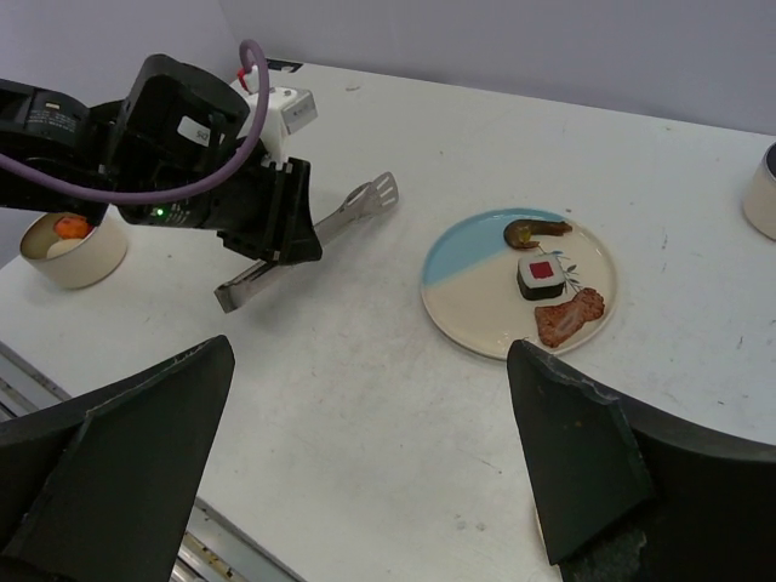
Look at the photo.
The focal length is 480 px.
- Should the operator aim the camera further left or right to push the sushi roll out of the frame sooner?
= left
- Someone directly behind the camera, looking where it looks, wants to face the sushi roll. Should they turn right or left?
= right
